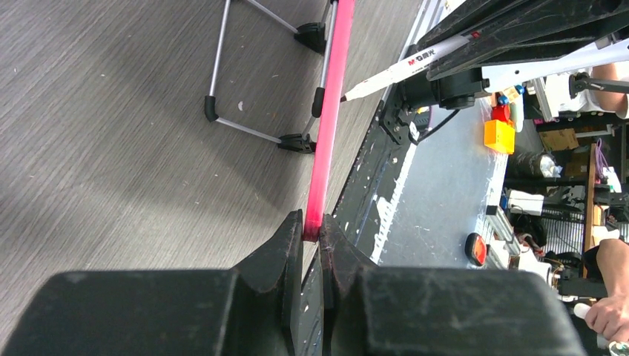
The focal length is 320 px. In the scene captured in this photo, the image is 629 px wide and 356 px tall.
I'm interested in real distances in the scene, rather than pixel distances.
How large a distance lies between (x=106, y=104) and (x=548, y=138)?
239.45 inches

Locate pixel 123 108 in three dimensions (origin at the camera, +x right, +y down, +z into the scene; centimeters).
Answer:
(-16.6, -6.2, 27.7)

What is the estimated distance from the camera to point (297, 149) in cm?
40.5

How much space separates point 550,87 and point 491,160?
701 millimetres

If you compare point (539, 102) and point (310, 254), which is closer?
point (310, 254)

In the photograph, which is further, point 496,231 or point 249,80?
point 496,231

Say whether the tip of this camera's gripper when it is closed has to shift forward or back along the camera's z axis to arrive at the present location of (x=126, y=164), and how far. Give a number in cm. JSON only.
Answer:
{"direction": "forward", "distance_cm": 12.9}

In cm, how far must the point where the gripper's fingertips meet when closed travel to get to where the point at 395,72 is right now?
9.6

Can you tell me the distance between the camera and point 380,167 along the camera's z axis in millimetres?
532

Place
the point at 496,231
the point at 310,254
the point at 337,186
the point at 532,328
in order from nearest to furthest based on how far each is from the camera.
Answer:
the point at 532,328
the point at 310,254
the point at 337,186
the point at 496,231

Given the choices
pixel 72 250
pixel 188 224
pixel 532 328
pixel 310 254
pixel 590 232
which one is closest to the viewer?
pixel 532 328

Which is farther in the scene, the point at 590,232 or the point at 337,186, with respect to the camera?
the point at 590,232

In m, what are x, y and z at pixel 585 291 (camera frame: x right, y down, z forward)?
(0.765, 0.313, 0.894)

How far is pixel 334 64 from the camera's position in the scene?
12.2cm

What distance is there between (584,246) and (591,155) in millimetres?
766

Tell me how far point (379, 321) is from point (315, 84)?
431 millimetres

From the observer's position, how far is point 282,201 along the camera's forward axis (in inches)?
15.48

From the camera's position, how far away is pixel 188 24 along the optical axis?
0.318m

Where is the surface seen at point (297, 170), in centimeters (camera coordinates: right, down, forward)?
(-2.1, -1.3, 41.2)

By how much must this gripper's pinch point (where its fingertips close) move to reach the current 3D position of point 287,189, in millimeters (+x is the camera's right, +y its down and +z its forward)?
(-31, -6, 250)

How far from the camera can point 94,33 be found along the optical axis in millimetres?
264

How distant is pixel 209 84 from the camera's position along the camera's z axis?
0.332 metres

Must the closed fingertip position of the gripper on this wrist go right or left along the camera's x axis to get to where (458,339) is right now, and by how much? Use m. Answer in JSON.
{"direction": "right", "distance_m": 0.016}

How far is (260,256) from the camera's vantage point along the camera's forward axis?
0.092 metres

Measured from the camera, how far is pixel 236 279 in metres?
0.041

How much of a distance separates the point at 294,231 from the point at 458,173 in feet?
2.350

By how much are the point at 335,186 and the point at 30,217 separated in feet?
1.084
